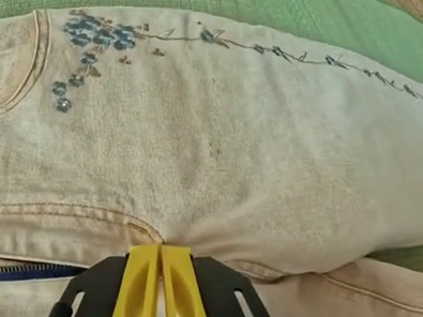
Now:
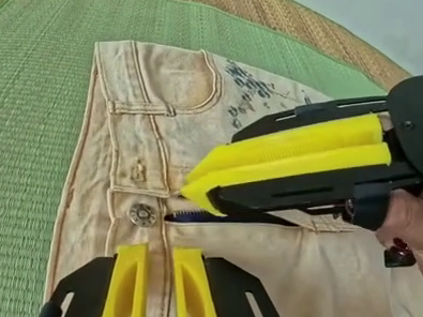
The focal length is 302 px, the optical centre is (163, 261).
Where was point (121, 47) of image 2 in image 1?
out of view
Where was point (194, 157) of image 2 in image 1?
out of view
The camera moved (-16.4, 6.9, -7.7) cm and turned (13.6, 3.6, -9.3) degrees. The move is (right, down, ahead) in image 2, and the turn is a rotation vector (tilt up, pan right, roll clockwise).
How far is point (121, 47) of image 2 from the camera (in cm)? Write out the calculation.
In image 1: out of view, so can't triangulate
Estimated depth ≈ 33.1 cm
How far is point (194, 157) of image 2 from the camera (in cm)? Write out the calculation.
In image 1: out of view, so can't triangulate
Estimated depth ≈ 28.3 cm
